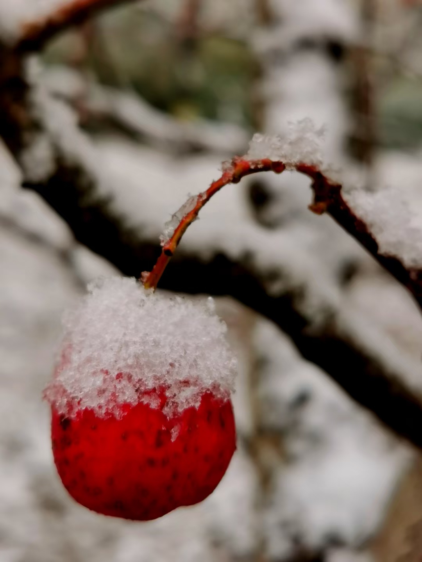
Tell me how wide the snow-capped berry at <142, 401> is. 1.1 centimeters.
